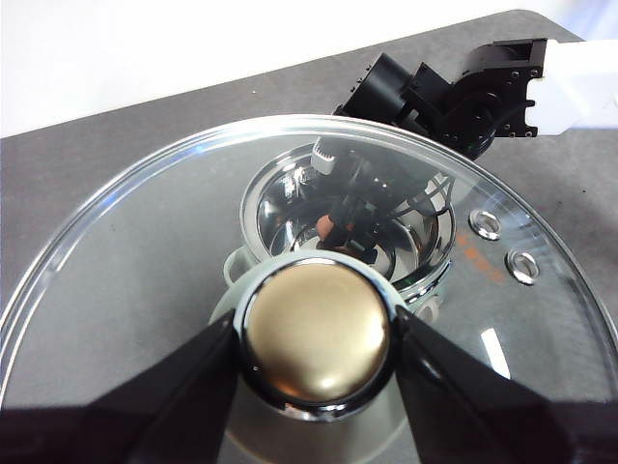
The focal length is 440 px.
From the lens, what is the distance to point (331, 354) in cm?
10.6

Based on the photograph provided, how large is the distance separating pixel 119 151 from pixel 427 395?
74.3 centimetres

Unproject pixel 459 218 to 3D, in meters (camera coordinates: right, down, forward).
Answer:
(0.078, -0.008, 0.240)

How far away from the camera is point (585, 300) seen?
7.53 inches

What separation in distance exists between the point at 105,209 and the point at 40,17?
2.044 ft

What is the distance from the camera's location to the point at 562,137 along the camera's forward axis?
765 mm

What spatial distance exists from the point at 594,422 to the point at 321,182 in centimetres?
20.5

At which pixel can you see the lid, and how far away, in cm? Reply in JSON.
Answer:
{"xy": [146, 280], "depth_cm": 56.7}

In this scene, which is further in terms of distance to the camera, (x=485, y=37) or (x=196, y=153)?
(x=485, y=37)

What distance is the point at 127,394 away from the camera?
8.3 cm

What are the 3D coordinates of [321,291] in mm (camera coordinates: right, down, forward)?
(1, 15, 115)

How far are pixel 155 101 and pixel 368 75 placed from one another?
1.871ft

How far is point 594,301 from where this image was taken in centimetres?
18.9

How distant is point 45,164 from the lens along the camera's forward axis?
2.319 feet

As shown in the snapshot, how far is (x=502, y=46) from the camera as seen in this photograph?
0.351m

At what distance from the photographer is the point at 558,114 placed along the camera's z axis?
1.138 ft

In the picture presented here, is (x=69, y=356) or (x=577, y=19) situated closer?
(x=69, y=356)

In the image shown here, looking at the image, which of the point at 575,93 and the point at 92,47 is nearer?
the point at 575,93
